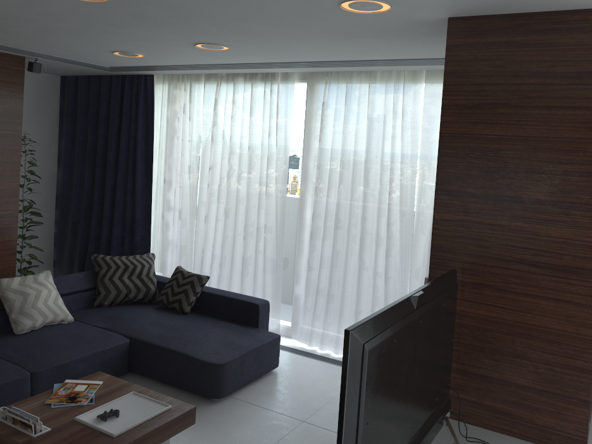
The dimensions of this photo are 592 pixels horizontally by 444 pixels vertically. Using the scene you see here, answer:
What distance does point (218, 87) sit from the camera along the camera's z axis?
5.68 metres

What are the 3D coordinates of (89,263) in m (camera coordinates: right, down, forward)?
(-2.43, 0.48, 6.71)

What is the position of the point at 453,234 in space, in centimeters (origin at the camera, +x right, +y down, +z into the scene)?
(80, 6, 285)

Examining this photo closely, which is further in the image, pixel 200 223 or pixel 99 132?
pixel 99 132

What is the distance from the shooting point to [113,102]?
636 cm

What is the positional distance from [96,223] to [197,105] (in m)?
1.97

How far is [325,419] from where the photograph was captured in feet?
13.0

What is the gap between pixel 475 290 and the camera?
2821 millimetres

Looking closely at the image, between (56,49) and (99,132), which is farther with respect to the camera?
(99,132)

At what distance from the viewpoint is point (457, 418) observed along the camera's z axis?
115 inches

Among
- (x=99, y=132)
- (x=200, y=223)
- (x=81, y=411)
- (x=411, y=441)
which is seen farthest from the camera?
(x=99, y=132)

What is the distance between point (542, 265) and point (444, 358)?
0.65 metres

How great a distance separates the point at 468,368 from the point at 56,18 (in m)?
3.17

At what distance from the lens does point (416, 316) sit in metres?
2.17

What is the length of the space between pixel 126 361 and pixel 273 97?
267 cm

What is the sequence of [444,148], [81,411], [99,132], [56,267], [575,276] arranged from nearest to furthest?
[575,276] → [444,148] → [81,411] → [99,132] → [56,267]

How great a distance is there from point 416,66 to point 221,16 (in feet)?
6.13

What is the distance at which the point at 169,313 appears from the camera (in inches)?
197

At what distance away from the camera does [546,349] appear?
267 cm

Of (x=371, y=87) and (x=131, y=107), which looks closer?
(x=371, y=87)

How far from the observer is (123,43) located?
420 cm

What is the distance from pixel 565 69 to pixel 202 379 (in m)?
3.07

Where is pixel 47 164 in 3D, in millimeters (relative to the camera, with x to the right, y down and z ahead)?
(-3029, -699, 6851)
